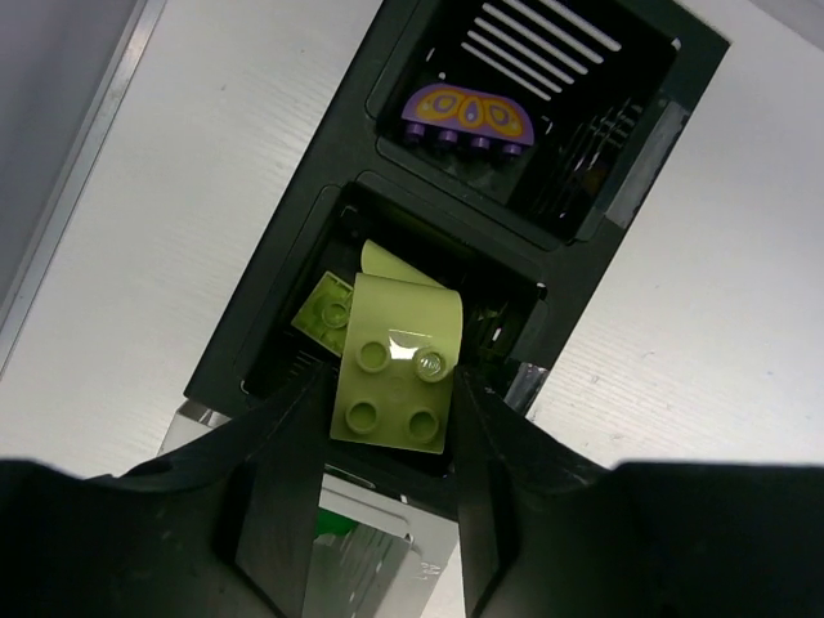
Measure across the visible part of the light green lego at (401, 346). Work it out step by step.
Real size ≈ 4.6 cm
Edges: (386, 445), (411, 284)
Size in pixels = √((411 − 386)² + (445 − 284)²) = 163 px
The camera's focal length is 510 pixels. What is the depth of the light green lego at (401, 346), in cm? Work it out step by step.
Distance from the camera = focal length × real size ÷ size in pixels = 510 × 4.6 ÷ 163 = 14.4 cm
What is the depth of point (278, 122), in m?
0.274
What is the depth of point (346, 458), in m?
0.169
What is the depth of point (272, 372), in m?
0.182
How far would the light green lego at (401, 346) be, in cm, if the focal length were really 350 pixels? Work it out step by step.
Distance from the camera = focal length × real size ÷ size in pixels = 350 × 4.6 ÷ 163 = 9.9 cm
